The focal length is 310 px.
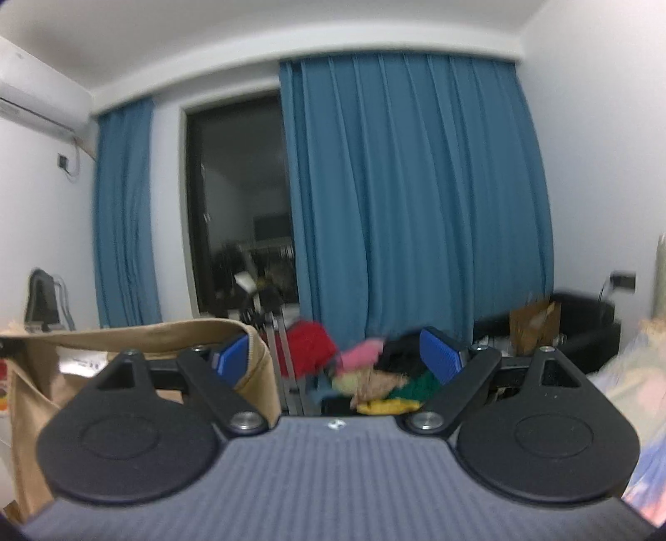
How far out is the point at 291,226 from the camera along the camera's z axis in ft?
6.07

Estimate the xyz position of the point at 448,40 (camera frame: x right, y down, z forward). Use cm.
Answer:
(72.9, -145.5, 158.2)

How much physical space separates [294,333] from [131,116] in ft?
6.01

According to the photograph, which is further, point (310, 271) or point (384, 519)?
point (310, 271)

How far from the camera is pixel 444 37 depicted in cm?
158.2

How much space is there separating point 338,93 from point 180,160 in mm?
1075

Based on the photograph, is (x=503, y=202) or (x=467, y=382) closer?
(x=467, y=382)

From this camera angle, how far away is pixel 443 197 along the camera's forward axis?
1.71 metres

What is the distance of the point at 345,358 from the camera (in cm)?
156.4

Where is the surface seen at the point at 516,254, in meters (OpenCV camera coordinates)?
(1.109, -0.034, 1.708)

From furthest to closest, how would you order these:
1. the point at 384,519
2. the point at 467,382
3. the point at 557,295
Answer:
the point at 557,295 > the point at 467,382 > the point at 384,519

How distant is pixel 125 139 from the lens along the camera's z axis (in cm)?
162.3

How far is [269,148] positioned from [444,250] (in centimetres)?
121.9

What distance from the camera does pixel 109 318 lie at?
1.58m

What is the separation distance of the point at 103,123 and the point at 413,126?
215.5 cm

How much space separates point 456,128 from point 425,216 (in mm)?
608

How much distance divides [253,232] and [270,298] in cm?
65.5

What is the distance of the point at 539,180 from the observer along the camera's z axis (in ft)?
5.52

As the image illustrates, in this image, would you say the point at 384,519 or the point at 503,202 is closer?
the point at 384,519

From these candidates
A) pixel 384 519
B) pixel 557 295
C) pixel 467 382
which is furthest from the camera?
pixel 557 295

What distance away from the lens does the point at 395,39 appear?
5.203ft

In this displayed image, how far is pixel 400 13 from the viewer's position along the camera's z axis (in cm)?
150.6

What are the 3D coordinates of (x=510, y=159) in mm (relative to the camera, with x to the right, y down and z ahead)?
(1089, -638, 1676)
